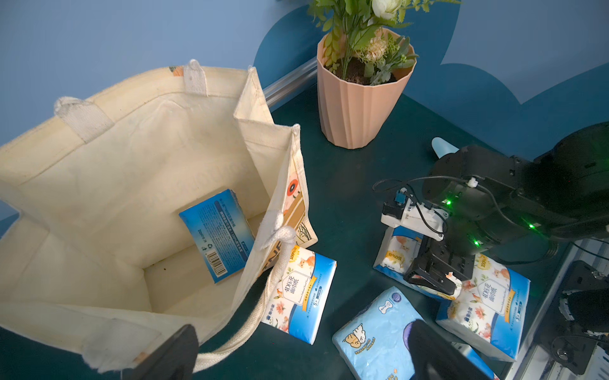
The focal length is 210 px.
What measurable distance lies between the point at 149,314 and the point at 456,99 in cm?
80.7

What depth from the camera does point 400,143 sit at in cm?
56.4

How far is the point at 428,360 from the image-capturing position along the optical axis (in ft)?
0.255

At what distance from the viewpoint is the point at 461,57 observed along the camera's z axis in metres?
0.550

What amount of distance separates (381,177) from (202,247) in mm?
413

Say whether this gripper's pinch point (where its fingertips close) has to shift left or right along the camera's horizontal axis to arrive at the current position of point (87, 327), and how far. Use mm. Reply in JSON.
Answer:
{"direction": "left", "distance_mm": 161}

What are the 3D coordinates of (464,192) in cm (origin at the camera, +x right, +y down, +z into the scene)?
(17.8, -0.8, 23.1)

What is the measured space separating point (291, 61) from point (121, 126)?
1.494 feet

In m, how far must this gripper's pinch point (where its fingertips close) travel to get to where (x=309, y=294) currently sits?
0.260

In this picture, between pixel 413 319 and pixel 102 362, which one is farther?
pixel 413 319

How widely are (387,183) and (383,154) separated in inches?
3.26

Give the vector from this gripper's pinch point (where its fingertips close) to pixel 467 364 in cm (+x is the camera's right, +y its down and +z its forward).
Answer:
(5.3, -0.1, -2.7)

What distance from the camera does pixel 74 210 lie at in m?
0.243

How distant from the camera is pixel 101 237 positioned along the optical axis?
0.293 metres

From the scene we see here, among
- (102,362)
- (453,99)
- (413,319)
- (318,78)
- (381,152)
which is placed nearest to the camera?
(102,362)

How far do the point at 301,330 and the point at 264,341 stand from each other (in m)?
0.096

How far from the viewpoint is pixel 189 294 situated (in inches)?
15.28

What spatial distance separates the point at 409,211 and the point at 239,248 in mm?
282

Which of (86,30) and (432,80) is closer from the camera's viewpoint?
(86,30)

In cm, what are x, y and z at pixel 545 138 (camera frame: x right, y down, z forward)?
(59.3, -14.2, 51.7)

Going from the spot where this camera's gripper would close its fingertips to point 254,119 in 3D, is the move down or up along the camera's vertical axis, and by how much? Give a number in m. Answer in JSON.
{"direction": "up", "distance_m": 0.136}

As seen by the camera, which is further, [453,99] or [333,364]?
[453,99]

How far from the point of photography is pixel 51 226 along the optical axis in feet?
0.696

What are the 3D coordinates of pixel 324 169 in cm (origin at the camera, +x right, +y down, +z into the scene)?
(5.6, -7.1, 52.7)

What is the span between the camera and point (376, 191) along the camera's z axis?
497mm

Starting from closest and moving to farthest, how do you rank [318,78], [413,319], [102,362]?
[102,362] < [413,319] < [318,78]

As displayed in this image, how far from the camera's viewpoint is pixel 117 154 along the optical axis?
0.873 ft
